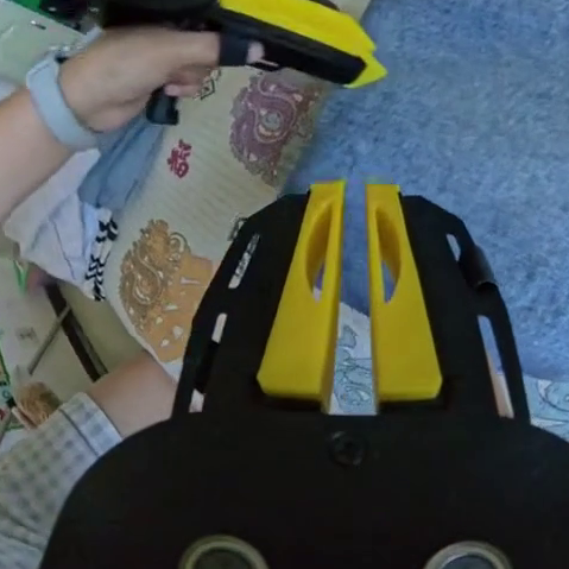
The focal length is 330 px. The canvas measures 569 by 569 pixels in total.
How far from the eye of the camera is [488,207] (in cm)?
16.6

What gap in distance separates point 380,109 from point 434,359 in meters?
0.18

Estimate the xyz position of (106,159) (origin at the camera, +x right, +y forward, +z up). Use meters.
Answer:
(-0.255, 0.416, 0.155)

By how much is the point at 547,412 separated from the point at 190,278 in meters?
0.40

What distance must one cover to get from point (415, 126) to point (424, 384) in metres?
0.17

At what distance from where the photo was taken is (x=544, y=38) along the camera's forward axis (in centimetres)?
12.4

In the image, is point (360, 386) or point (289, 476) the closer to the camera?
point (289, 476)

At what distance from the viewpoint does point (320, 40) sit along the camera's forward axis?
0.14 m

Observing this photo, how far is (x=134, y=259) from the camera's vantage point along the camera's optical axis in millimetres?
478

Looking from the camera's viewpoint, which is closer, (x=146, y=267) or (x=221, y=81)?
(x=221, y=81)

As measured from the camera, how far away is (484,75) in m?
0.15

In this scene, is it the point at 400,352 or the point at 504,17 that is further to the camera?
the point at 504,17

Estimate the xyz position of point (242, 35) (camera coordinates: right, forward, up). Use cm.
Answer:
(-2.6, 13.3, 11.8)

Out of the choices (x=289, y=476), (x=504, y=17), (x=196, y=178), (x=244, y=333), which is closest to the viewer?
(x=289, y=476)

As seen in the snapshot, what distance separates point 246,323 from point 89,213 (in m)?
0.50

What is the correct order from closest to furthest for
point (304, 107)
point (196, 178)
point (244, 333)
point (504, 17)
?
point (244, 333) → point (504, 17) → point (304, 107) → point (196, 178)

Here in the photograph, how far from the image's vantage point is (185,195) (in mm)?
409

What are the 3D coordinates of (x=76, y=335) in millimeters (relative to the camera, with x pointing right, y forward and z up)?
(-1055, 1581, -310)

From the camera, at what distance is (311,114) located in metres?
0.30

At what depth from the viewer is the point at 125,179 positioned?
43.4 cm

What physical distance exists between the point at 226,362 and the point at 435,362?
0.04 m

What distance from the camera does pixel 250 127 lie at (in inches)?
13.47

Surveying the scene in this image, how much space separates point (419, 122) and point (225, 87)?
0.28 m
